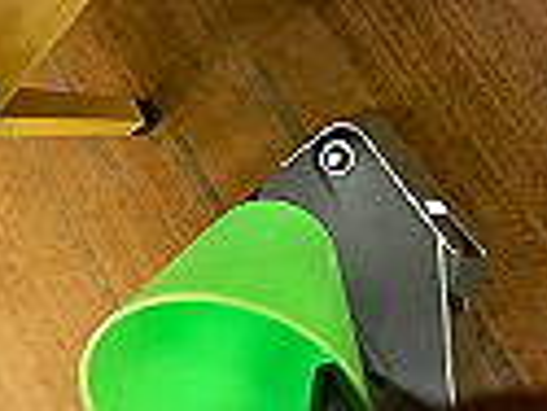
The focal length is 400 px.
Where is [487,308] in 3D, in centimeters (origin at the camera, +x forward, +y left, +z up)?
(82.1, -45.3, -21.7)

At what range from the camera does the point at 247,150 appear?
1039mm

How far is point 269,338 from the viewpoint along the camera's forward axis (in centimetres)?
15.2

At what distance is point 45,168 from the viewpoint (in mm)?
1501

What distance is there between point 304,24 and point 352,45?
131mm

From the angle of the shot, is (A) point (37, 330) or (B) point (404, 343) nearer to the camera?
(B) point (404, 343)

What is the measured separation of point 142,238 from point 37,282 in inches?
27.73

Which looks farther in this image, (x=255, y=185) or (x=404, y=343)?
(x=255, y=185)

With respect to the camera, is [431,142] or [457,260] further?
[431,142]

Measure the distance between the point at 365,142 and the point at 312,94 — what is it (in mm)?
358

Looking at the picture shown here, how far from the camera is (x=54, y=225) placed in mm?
1540

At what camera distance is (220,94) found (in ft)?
3.442

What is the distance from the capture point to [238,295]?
0.375 ft

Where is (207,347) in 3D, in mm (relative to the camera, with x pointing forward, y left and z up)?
(152, 25, -55)

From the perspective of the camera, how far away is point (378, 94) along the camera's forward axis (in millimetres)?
849

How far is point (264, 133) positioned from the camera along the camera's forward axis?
1003 mm

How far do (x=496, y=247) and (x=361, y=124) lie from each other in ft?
1.349
